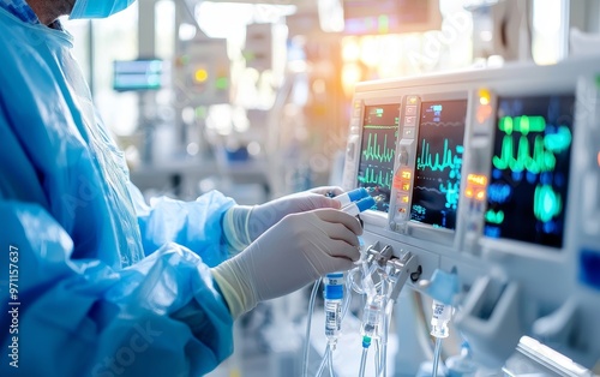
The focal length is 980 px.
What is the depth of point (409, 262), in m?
1.234
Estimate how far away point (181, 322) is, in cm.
116.8
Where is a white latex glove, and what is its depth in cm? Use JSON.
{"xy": [289, 257], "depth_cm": 124.2}
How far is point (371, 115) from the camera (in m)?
1.390
